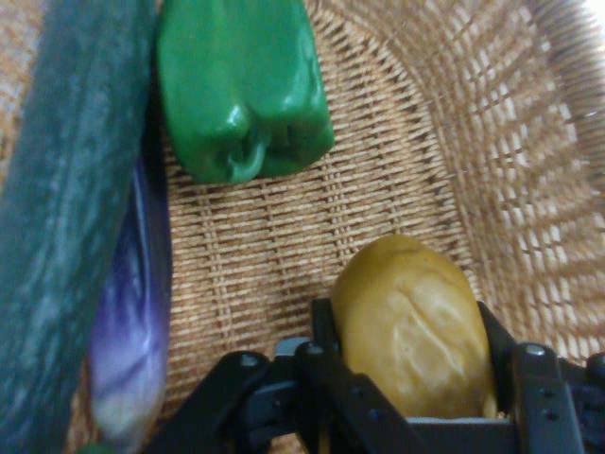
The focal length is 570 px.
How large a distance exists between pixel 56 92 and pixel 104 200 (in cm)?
3.8

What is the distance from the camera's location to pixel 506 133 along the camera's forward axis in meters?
0.248

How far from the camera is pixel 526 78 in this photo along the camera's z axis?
0.792 feet

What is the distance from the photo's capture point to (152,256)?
0.225m

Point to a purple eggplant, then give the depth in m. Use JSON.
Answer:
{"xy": [133, 341], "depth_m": 0.215}

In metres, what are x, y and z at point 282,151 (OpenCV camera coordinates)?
(-0.009, -0.030, 0.232)

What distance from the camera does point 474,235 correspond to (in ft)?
0.848

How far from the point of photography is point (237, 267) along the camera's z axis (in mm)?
259

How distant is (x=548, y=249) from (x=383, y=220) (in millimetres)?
70

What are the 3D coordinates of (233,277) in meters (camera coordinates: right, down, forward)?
(-0.031, 0.023, 0.259)

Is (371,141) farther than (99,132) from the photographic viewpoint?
Yes

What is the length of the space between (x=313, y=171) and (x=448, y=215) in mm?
65

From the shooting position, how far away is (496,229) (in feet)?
0.829

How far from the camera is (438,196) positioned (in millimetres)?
263

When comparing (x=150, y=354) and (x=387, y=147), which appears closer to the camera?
(x=150, y=354)

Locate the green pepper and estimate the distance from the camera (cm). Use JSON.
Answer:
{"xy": [240, 85], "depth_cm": 20.6}

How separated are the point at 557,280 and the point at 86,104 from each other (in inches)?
7.53

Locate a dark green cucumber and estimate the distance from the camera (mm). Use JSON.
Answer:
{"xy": [66, 208], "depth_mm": 179}

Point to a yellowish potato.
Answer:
(410, 341)

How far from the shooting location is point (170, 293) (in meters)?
0.239
